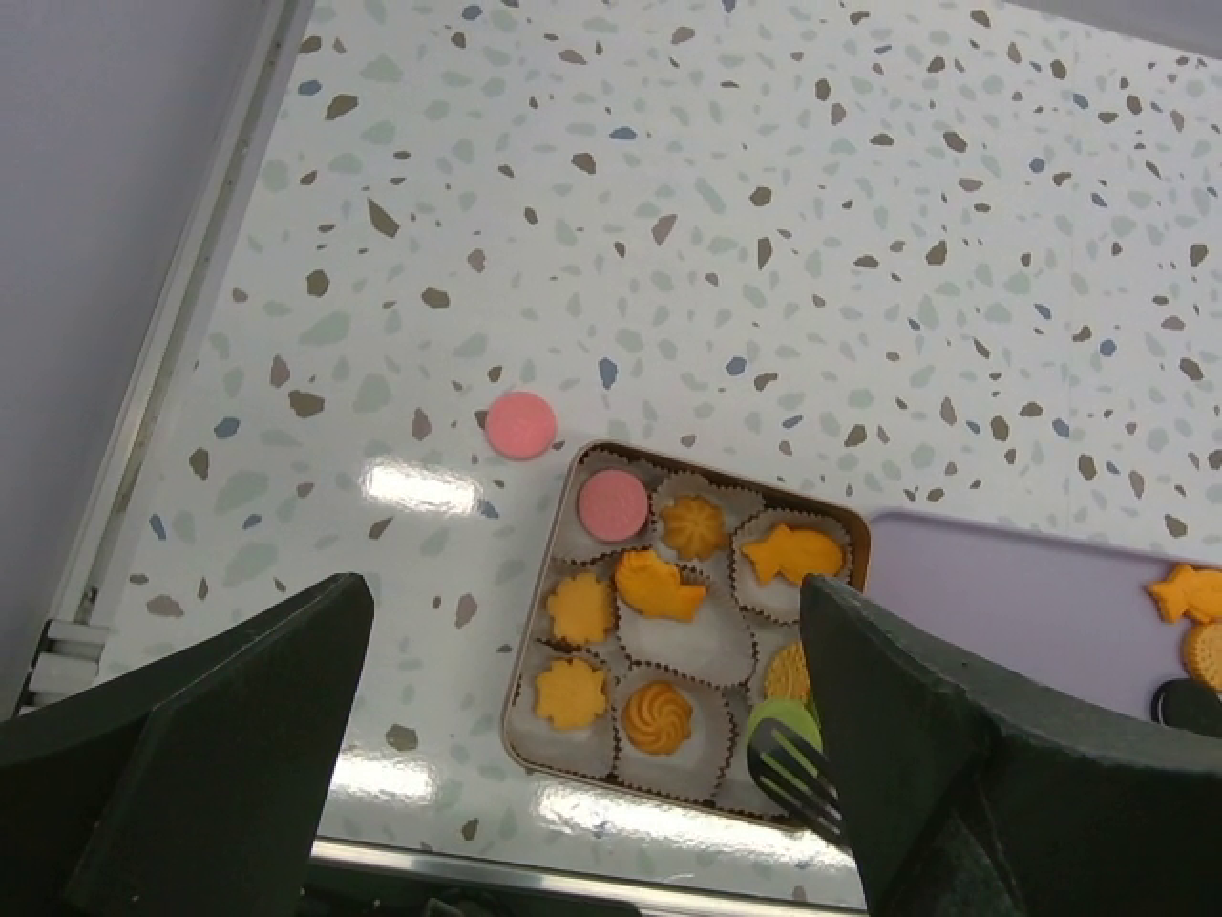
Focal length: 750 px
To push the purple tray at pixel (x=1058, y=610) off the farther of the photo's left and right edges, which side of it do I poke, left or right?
Right.
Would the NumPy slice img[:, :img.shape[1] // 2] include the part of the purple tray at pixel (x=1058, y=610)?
No.
